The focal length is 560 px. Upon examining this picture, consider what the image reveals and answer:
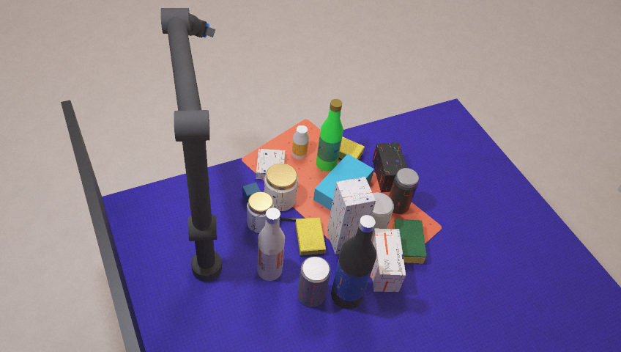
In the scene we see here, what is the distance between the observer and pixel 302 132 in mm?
1519

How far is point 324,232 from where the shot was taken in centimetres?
143.8

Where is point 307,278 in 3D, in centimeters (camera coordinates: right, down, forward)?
(-0.6, 22.1, 121.5)

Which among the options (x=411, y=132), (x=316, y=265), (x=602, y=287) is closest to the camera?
(x=316, y=265)

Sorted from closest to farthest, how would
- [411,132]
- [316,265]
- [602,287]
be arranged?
[316,265] → [602,287] → [411,132]

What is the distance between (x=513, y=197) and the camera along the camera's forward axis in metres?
1.571

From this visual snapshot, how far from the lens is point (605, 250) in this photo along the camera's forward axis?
8.472 ft

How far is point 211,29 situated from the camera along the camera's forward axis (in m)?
1.409

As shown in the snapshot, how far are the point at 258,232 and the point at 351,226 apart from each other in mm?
248

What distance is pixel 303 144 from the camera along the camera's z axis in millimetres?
1544

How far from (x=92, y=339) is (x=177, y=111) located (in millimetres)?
1471

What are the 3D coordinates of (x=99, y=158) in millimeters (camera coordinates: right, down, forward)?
(-1003, -82, 2671)

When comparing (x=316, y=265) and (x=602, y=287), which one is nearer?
(x=316, y=265)

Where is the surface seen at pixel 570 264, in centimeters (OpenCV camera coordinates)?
(66.6, 22.6, 144.3)

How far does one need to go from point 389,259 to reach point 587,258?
0.557 m

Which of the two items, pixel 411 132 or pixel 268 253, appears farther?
pixel 411 132

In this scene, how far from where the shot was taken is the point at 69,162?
2.641 metres

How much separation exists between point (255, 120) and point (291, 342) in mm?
1816

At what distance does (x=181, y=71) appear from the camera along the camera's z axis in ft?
3.508

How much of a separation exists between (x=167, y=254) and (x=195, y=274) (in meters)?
0.103

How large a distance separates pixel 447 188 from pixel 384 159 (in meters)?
0.208

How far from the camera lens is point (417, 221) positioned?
4.728 ft
